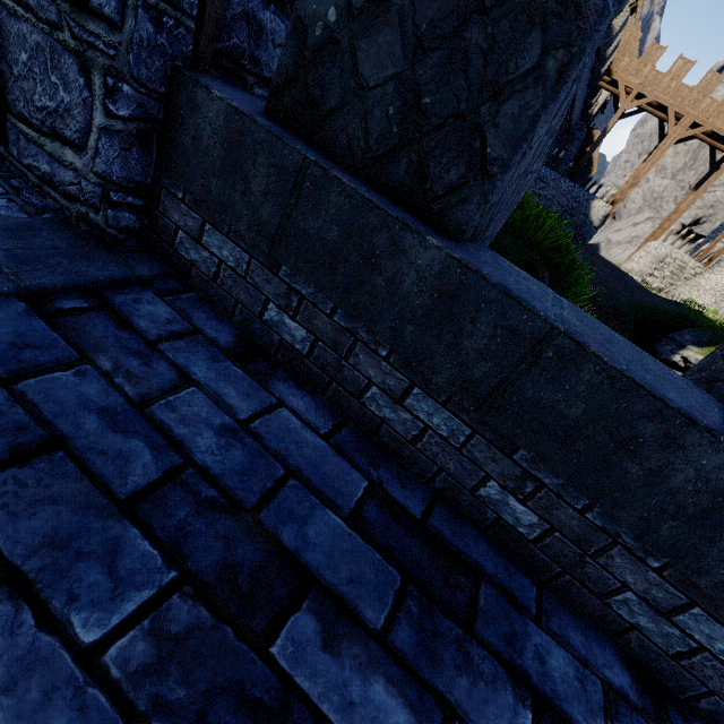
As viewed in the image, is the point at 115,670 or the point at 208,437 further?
the point at 208,437

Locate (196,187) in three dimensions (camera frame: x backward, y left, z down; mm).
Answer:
(-2039, 934, -984)

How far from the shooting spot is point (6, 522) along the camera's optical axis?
1.03 m

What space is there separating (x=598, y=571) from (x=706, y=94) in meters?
36.7

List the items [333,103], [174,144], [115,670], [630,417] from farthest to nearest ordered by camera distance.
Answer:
[174,144]
[333,103]
[630,417]
[115,670]

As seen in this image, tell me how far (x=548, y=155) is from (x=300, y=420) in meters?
42.5

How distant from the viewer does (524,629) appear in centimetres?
156

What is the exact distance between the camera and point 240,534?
1319mm

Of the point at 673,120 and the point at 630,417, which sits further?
the point at 673,120

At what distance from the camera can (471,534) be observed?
1.82m

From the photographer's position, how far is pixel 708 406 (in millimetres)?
1697

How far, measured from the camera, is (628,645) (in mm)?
1734

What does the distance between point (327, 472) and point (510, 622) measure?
3.33ft

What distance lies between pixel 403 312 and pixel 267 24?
221 cm

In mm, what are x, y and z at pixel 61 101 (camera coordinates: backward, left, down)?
(-1854, 1539, -1336)

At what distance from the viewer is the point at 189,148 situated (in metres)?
1.98

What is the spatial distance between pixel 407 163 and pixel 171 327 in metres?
1.47

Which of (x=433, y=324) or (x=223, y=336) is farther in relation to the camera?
(x=223, y=336)

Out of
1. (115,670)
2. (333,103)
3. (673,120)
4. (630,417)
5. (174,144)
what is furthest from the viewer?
(673,120)

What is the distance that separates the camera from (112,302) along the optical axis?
1.88m

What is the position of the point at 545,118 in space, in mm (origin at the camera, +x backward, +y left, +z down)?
(-1546, -785, -1041)

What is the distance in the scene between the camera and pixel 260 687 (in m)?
1.03

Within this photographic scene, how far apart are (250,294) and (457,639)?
1.92 m
